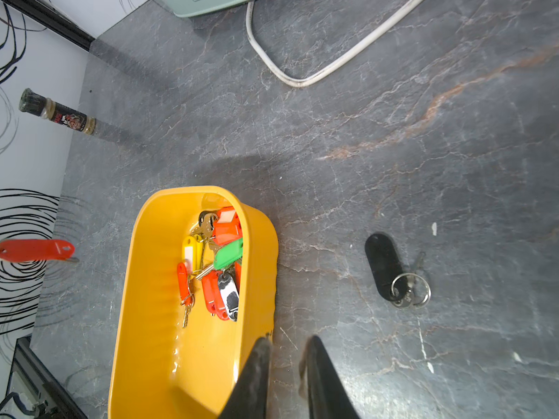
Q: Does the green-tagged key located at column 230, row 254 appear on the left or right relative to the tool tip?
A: left
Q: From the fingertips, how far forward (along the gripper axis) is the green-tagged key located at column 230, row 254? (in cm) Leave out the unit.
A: 13.4
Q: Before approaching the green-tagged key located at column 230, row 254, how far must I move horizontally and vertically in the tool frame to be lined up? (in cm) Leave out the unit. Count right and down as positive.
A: (-6.1, 5.9)
